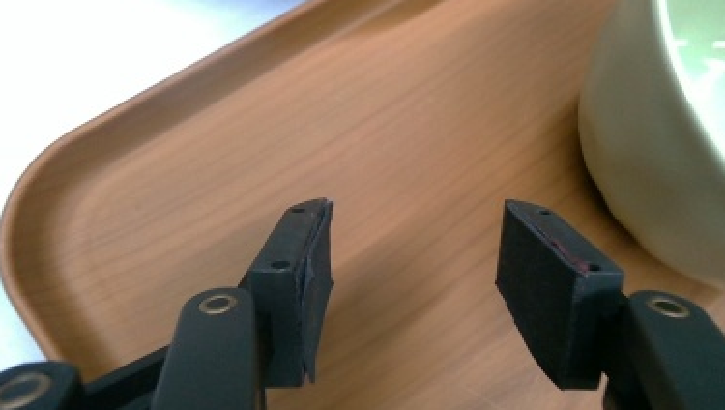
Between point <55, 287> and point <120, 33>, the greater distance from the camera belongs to point <120, 33>.
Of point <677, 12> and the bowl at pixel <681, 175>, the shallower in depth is the bowl at pixel <681, 175>.
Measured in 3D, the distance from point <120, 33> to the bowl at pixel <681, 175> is 17cm.
